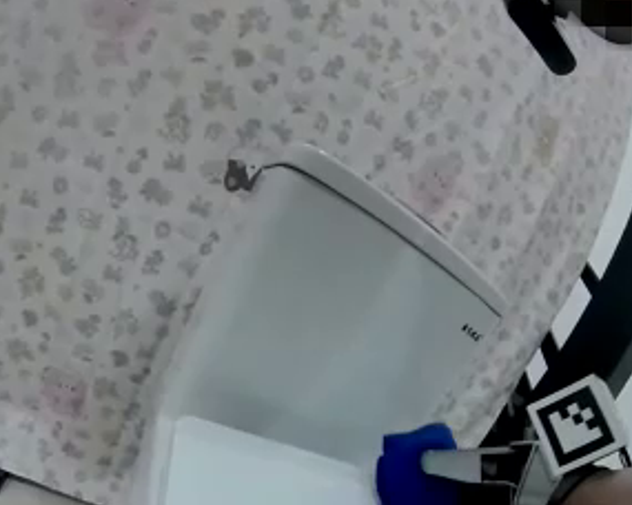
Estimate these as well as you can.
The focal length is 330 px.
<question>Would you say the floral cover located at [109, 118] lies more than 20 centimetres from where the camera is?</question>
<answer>yes</answer>
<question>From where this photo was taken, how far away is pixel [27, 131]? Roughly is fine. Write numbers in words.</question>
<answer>forty centimetres</answer>
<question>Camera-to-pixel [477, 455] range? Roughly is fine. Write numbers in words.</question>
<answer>twenty-seven centimetres</answer>
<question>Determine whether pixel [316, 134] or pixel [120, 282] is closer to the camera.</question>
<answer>pixel [120, 282]</answer>
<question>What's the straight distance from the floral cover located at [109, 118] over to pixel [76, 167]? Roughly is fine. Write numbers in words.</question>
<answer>nine centimetres</answer>
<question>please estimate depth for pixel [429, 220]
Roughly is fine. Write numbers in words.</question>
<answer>sixty-five centimetres</answer>
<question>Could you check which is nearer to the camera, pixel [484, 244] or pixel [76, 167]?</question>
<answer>pixel [76, 167]</answer>
